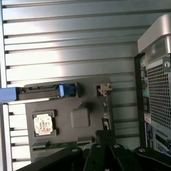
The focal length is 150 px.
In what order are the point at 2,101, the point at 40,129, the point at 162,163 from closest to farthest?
1. the point at 162,163
2. the point at 2,101
3. the point at 40,129

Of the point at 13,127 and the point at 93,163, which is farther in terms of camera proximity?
the point at 13,127

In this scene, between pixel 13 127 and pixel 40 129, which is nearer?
pixel 40 129

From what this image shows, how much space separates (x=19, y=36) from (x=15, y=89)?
22.6 centimetres

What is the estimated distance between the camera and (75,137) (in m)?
0.362

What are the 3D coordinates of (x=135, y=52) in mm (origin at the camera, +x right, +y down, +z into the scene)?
(119, -78, 339)

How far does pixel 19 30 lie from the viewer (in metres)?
0.387

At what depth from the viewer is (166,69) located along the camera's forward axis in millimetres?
214

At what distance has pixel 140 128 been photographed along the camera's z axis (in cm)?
34.6

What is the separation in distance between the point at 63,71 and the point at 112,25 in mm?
172

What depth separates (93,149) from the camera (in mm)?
99

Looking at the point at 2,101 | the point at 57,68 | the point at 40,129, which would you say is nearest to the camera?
the point at 2,101

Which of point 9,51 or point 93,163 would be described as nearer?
point 93,163

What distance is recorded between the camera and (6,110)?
38.2cm

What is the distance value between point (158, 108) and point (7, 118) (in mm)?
359

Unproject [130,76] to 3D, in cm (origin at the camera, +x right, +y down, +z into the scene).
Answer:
(11.5, -2.4, 36.6)

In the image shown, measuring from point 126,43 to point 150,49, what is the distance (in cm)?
10.6

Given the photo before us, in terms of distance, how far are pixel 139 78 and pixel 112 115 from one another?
11.3cm

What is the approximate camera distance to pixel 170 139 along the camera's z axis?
227mm

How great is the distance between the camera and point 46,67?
0.379 meters

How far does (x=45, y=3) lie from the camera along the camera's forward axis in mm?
383

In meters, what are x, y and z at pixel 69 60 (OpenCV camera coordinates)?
(-0.041, -0.064, 0.376)

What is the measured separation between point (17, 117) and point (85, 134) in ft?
0.592
